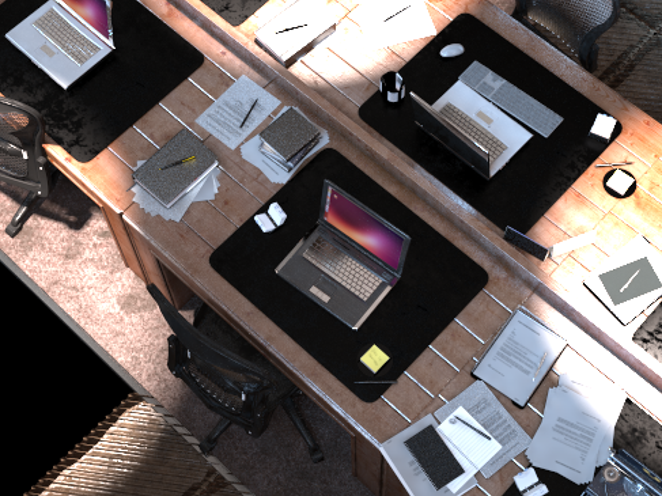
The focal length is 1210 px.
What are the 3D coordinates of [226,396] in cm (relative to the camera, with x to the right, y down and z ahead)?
(-40, 56, 459)

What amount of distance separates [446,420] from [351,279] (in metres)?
0.63

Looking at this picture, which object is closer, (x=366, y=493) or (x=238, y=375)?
(x=238, y=375)

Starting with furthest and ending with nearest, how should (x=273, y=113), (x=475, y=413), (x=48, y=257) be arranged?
(x=48, y=257) → (x=273, y=113) → (x=475, y=413)

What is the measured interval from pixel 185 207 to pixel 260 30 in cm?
83

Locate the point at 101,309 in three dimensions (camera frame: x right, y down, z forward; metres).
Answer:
(-1.00, 0.27, 5.29)

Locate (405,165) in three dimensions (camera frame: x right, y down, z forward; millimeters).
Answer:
(288, -319, 4617)

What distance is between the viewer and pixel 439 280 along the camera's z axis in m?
4.50

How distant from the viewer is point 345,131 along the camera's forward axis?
4719 millimetres

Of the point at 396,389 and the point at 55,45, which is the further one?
the point at 55,45

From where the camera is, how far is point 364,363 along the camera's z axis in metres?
4.36

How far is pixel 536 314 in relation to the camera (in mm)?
4441

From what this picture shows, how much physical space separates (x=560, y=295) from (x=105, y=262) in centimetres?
210

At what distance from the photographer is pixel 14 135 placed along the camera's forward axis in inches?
188

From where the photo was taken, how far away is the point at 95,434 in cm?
506

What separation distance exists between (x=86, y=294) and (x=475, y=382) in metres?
1.89

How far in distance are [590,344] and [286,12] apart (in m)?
1.84

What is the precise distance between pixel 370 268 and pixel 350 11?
120 centimetres

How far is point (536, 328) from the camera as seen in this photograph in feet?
14.5

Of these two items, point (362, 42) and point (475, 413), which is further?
point (362, 42)

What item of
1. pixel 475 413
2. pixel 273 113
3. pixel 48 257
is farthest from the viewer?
pixel 48 257

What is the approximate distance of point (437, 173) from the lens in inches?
185

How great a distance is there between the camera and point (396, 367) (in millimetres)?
4363
